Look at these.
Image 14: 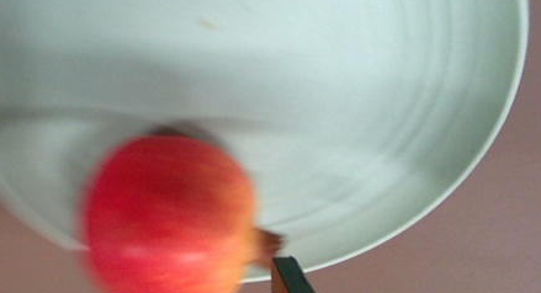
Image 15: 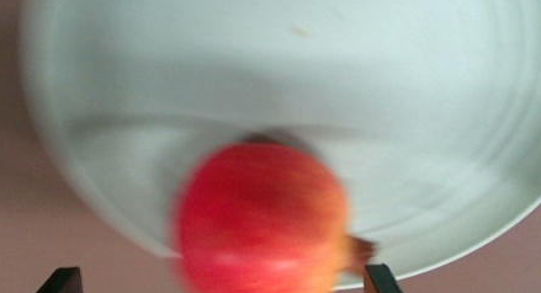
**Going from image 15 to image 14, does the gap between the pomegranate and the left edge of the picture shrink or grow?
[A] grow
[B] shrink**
[B] shrink

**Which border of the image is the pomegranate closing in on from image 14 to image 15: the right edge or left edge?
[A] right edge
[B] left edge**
[A] right edge

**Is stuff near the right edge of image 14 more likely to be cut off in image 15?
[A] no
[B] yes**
[B] yes

